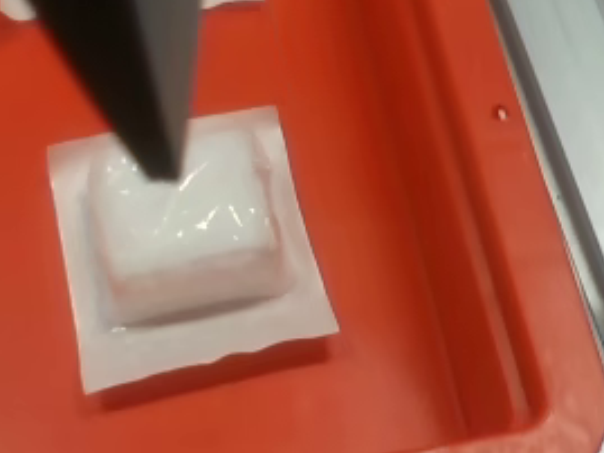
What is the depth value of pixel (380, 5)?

42.0 cm

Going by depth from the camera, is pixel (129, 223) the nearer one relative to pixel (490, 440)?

nope

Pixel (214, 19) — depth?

45.8 cm

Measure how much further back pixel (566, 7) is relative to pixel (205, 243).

7.8 cm

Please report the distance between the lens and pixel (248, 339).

39.5 cm

